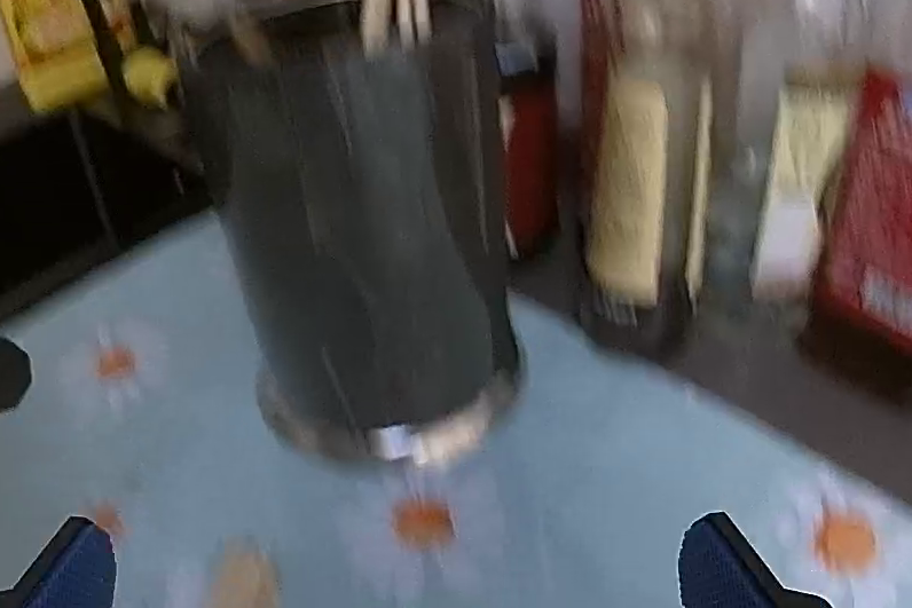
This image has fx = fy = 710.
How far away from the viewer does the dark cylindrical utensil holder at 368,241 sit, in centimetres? 21.5 cm
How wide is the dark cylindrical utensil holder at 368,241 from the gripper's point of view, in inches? 3.8 in
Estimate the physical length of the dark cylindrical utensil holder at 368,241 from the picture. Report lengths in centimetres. 18.4 cm
